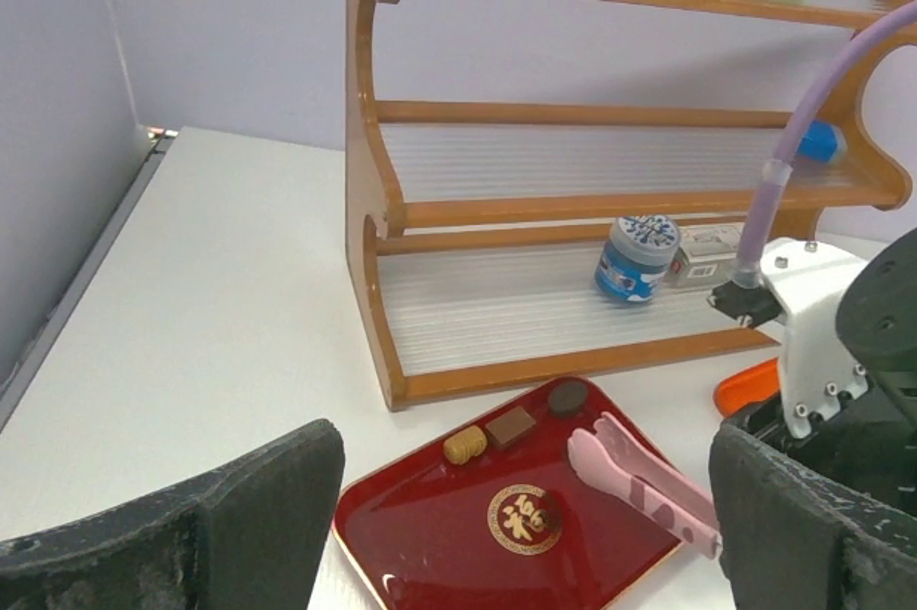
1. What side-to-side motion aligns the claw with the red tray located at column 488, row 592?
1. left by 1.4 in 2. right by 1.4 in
1.
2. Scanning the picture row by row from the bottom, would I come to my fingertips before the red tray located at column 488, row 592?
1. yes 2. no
2.
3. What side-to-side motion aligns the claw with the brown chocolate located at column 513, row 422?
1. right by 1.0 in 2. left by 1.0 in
2.
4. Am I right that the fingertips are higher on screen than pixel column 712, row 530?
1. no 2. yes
2.
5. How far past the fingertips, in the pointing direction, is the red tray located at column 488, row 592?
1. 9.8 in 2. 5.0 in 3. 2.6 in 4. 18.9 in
3.
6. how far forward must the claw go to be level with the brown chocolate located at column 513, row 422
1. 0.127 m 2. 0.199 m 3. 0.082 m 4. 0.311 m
2.
